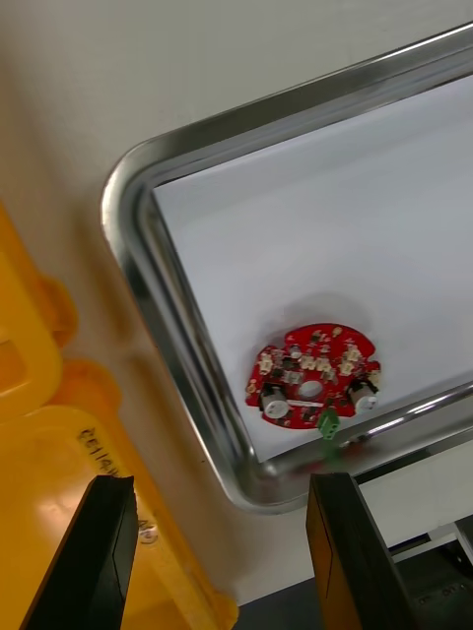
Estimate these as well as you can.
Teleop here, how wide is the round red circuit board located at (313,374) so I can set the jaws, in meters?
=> 0.097 m
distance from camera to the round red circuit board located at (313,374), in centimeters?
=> 26.1 cm
